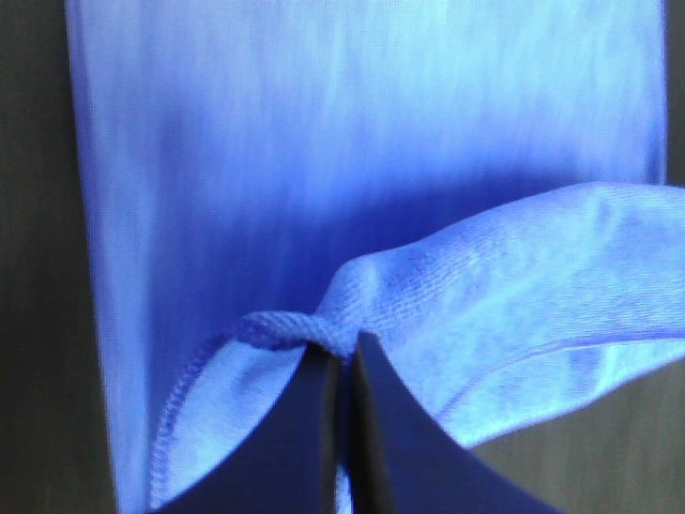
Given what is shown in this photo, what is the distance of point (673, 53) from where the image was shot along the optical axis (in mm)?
334

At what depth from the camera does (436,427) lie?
0.081 metres

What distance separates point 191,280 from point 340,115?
0.091 m

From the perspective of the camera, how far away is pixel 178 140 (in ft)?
0.634

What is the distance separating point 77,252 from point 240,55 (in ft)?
0.304

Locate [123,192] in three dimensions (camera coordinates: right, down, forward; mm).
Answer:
(-76, -14, 186)

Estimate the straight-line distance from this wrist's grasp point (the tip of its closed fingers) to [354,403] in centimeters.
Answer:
2.7

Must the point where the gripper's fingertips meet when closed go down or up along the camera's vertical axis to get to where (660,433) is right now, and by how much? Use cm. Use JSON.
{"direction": "down", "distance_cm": 10.3}

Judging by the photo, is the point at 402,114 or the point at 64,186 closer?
the point at 64,186

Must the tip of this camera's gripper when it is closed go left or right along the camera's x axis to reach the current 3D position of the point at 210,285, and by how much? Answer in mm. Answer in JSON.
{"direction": "left", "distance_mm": 50}

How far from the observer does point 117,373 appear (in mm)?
189

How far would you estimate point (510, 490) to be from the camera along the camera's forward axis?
6.3 cm

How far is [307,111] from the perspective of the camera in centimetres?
21.6

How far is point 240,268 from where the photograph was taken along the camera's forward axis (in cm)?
20.7

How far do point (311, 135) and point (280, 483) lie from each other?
16.9 cm

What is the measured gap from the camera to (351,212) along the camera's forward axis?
0.229 meters

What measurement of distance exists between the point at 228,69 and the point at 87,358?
0.117m

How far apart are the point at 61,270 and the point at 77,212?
20mm

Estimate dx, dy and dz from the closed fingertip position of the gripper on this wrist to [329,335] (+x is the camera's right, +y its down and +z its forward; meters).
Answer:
(-0.002, -0.010, -0.009)

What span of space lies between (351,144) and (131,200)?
9.2 cm

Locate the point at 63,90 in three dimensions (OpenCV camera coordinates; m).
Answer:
(-0.092, -0.048, 0.178)

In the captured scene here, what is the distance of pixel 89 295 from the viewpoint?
0.611ft

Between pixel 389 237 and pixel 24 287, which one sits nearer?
pixel 24 287

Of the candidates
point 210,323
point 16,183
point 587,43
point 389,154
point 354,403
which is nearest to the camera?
point 354,403

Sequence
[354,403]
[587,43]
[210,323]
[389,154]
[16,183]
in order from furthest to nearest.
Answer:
1. [587,43]
2. [389,154]
3. [210,323]
4. [16,183]
5. [354,403]

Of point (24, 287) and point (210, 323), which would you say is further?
point (210, 323)

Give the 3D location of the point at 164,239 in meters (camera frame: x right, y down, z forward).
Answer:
(-0.064, 0.002, 0.194)
